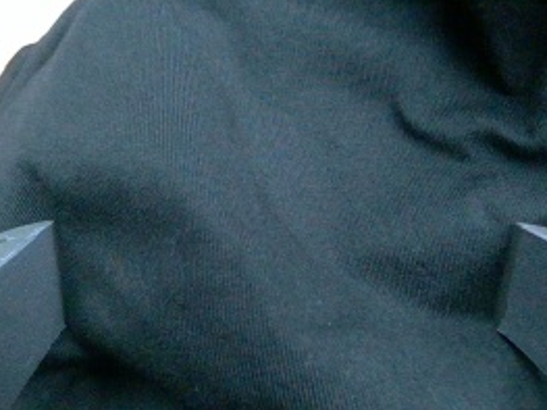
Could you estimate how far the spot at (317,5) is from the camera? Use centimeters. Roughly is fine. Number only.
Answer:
11
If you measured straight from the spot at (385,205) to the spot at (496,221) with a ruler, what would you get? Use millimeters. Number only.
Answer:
22
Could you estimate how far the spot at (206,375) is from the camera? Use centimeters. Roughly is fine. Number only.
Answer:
8
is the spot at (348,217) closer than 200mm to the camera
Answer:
yep
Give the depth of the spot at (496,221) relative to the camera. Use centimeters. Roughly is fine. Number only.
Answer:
9
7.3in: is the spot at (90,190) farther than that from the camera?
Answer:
nope
